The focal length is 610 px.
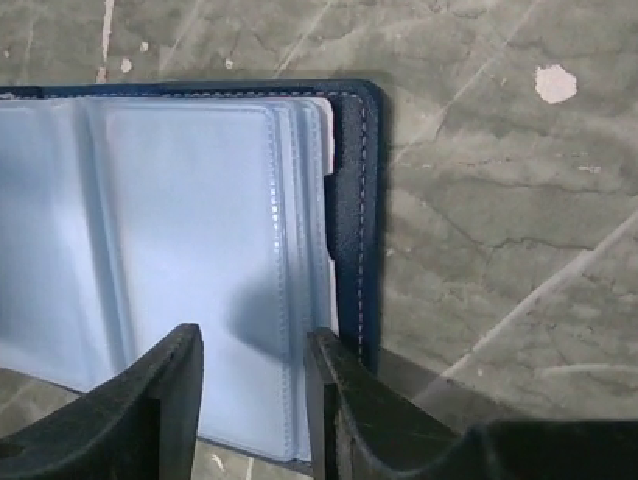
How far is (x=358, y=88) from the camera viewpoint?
0.134 metres

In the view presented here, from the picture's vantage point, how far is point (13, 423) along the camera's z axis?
244 mm

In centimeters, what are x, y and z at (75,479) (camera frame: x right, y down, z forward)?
(-2.6, 2.6, 6.3)

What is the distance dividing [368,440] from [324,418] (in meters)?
0.041

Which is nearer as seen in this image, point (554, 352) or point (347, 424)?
point (347, 424)

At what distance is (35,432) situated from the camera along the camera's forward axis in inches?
3.20

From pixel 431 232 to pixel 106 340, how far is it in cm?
10.2

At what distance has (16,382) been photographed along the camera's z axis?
235mm

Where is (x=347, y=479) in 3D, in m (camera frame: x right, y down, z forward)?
(0.004, 0.034, 0.086)

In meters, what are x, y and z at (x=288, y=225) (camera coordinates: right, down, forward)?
(-0.007, -0.003, 0.142)

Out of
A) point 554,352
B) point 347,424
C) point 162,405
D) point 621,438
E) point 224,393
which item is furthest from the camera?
point 224,393

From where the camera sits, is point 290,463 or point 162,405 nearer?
point 162,405

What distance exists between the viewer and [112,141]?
0.157m

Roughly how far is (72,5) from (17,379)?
14.6cm

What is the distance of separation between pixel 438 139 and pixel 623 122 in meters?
0.034

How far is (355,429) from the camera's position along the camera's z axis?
0.270 ft

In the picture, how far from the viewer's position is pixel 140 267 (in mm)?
166

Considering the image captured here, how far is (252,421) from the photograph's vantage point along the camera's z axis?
6.38 inches

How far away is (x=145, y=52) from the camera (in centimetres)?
16.4

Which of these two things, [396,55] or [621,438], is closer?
[621,438]

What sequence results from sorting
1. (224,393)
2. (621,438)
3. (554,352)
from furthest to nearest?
1. (224,393)
2. (554,352)
3. (621,438)
